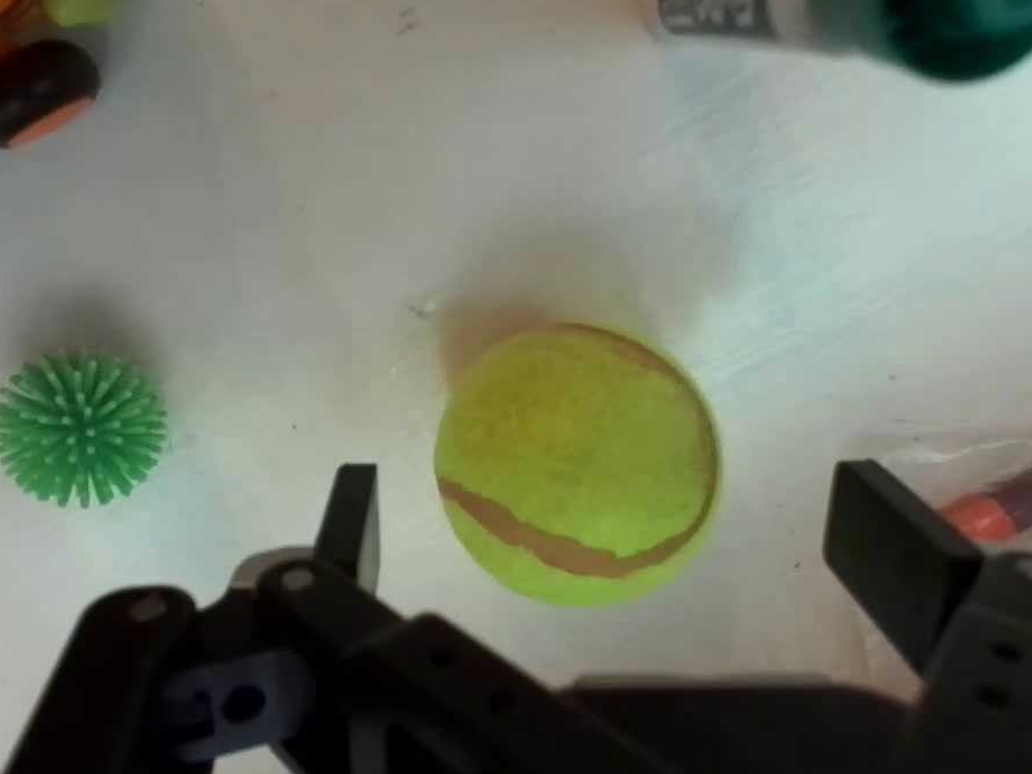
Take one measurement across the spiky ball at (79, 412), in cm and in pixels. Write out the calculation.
True span ~ 3.7 cm
Edge pixels: (79, 350), (79, 507)
Apparent span = 507 - 350 = 157 px
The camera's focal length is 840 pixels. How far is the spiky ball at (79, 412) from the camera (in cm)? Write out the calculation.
Distance = focal length * true span / apparent span = 840 * 3.7 / 157 = 19.8 cm
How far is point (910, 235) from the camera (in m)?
0.195
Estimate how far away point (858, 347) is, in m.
0.207
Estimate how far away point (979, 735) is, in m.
0.078
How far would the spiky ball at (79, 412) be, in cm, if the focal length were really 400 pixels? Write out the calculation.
Distance = focal length * true span / apparent span = 400 * 3.7 / 157 = 9.4 cm
